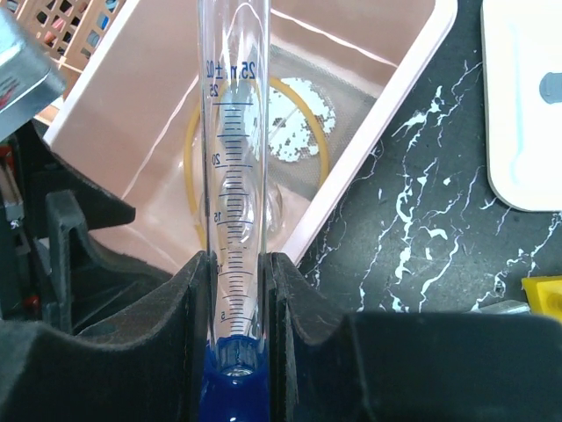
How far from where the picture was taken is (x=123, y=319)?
3.07 inches

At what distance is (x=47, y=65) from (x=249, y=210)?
95 mm

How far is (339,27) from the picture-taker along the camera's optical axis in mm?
350

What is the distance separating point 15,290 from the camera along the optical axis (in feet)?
0.580

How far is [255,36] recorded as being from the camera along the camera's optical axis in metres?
0.126

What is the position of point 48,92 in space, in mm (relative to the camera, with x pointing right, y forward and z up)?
(-90, 142, 46)

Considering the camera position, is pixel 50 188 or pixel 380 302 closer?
pixel 50 188

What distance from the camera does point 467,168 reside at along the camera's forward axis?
0.350 metres

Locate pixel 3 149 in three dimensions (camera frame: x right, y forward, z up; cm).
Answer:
(-12.8, 16.7, 2.8)

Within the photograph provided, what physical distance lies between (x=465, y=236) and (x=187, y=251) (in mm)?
265

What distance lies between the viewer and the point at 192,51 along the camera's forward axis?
0.352 meters

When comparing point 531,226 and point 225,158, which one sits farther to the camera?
point 531,226

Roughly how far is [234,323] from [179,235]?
280 millimetres

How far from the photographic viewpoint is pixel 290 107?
371mm

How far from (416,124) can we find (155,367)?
35.6cm

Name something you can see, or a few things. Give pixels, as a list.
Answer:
- clear cylinder (234, 176)

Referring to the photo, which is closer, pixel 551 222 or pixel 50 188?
pixel 50 188

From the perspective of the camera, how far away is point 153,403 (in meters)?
0.060
